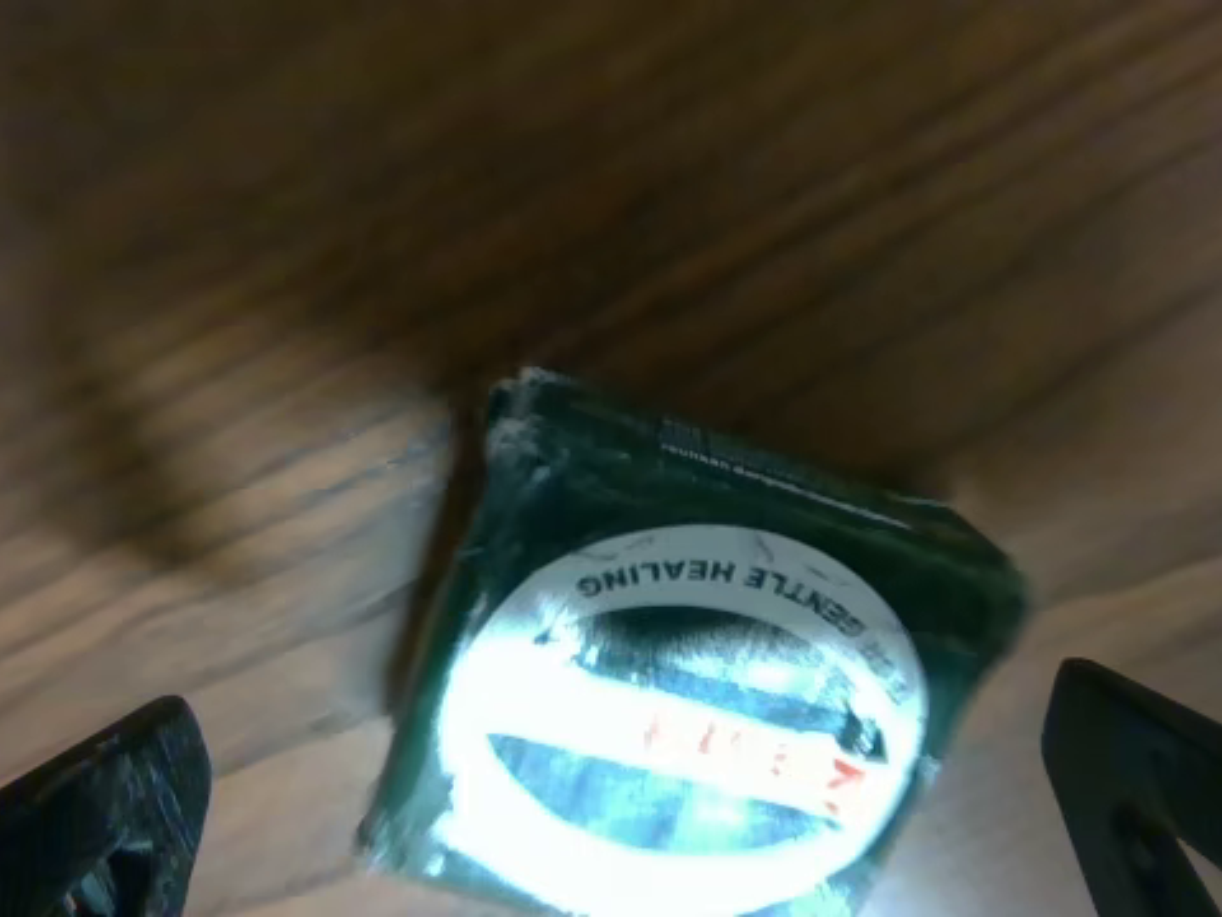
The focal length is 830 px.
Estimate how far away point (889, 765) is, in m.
0.100
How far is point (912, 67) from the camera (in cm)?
9.8
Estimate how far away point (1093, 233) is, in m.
0.105
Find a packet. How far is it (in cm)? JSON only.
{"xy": [726, 622], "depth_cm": 9.3}
